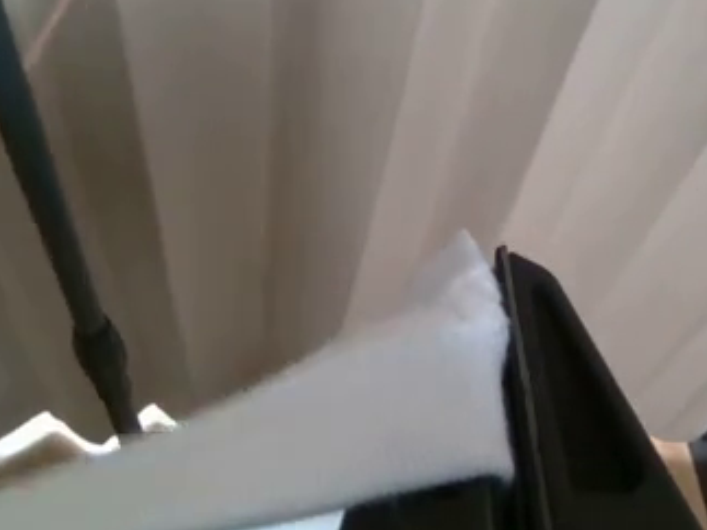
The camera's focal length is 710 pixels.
(1) Compute the norm of the vector from the surface at [219, 294] to the surface at [537, 182]. Reply in plain English.
Solution: It's about 45.7 centimetres.
(2) Is it the case that the surface at [90, 415] lies farther from the camera than the surface at [620, 106]?
Solution: yes
(3) What distance is the surface at [537, 182] from the camera at? Reply in plain English.
Solution: Looks like 81.0 centimetres.
(4) Less than 50 centimetres between the lens and the surface at [607, 307]?
Solution: no
(5) Which is at a greater distance from the camera, the surface at [666, 9] or the surface at [414, 163]? Reply in plain English.
Solution: The surface at [414, 163] is further.
(6) What's the camera's distance to the surface at [219, 294]? Reply in plain English.
Solution: I'd estimate 99.9 centimetres.
